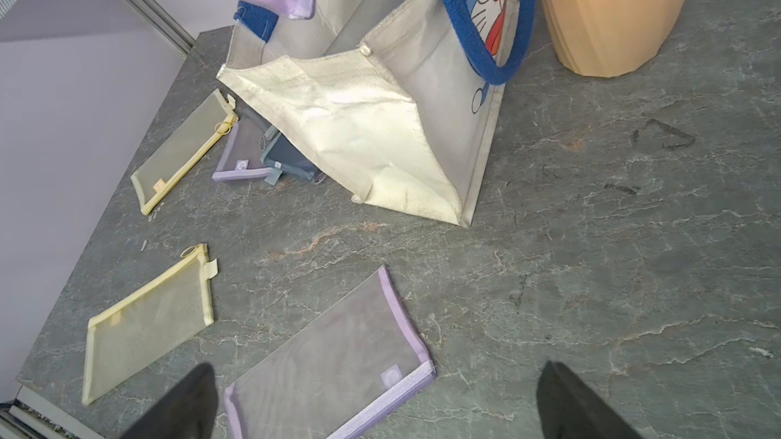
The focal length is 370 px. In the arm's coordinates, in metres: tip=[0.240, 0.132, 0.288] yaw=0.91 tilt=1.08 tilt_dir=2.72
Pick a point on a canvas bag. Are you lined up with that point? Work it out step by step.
Canvas bag: at (360, 130)
Spot straight below the gripper: (511, 417)
Error right in the picture ≈ -0.078 m
Error up in the picture ≈ 0.206 m
Picture right, in the arm's axes = (cos(yaw), sin(yaw)) = (cos(0.91), sin(0.91)) = (0.614, 0.790)
Picture up, in the arm's axes = (-sin(yaw), cos(yaw)) = (-0.790, 0.614)
Move = error right × picture right + error up × picture up = -0.078 × (0.614, 0.790) + 0.206 × (-0.790, 0.614) = (-0.211, 0.065) m
Target = tip + move = (0.240, 0.132) + (-0.211, 0.065) = (0.029, 0.197) m
Distance to move = √((-0.211)² + 0.065²) = 0.221 m
Lined up (within 0.02 m)? 0.221 ≥ 0.02, so no
